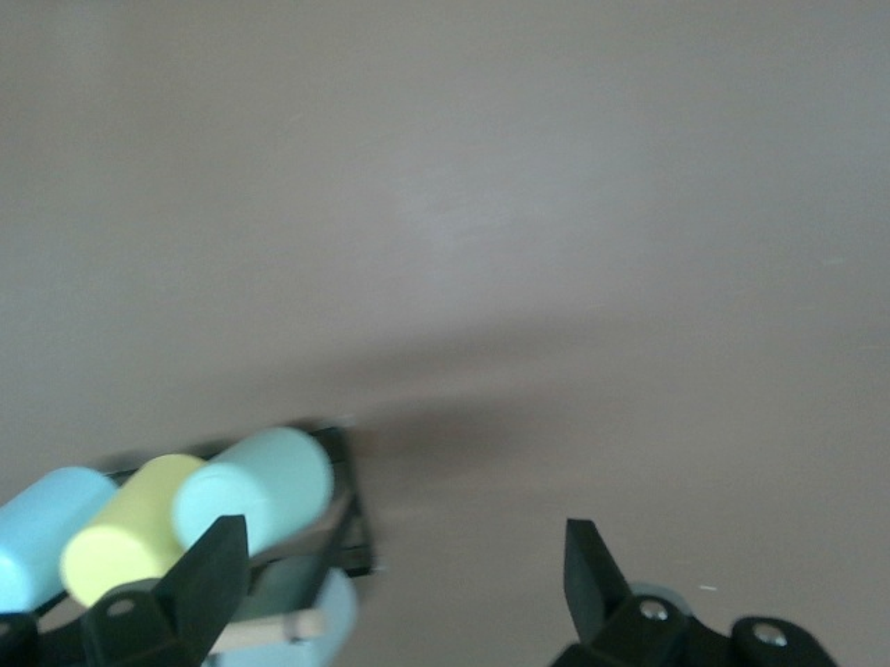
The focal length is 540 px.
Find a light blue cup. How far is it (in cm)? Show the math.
Position in the image: (273, 478)
Endpoints: (180, 538), (324, 454)
Apparent span = √((324 - 180)² + (538 - 454)²) = 167 px
Physical span ≈ 10.6 cm
Distance = focal length · physical span / apparent span = 540 · 10.6 / 167 = 34.3 cm
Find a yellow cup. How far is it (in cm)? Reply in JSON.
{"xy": [128, 545], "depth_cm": 29.6}
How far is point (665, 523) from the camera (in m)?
0.464
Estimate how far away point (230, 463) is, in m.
0.319
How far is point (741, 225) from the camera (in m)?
0.435
